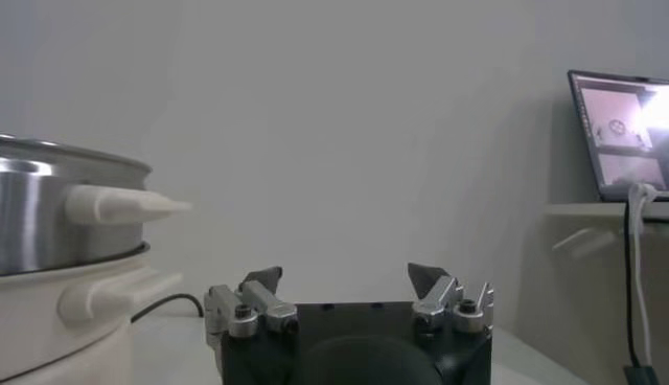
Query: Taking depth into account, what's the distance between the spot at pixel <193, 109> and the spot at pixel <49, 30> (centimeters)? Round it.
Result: Approximately 26 centimeters.
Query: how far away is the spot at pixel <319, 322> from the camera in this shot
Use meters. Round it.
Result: Depth: 0.15 meters.
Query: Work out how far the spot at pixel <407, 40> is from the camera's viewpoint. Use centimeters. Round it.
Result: Its depth is about 67 centimeters.
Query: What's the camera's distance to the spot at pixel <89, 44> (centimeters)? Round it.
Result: That's 59 centimeters.
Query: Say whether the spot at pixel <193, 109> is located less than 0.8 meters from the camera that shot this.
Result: Yep
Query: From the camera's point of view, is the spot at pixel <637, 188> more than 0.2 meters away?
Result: Yep
